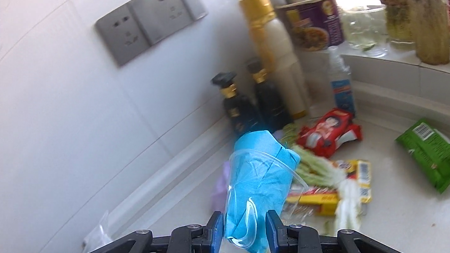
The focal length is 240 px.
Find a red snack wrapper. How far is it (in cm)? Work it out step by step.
Location: (329, 131)
Edges: (318, 119), (337, 149)
Apparent span = √((337 - 318)² + (149 - 119)²) = 36 px
Actual span ≈ 5.4 cm
Depth = focal length × actual span / apparent span = 240 × 5.4 / 36 = 36.0 cm
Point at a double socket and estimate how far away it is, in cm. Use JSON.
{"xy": [150, 27], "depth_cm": 30.7}
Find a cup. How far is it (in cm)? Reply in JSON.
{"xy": [257, 187], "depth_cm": 15.1}
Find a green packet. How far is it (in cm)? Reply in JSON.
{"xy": [429, 153], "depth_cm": 24.1}
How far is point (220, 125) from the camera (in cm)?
44.6
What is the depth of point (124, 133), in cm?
35.5
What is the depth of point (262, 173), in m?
0.158
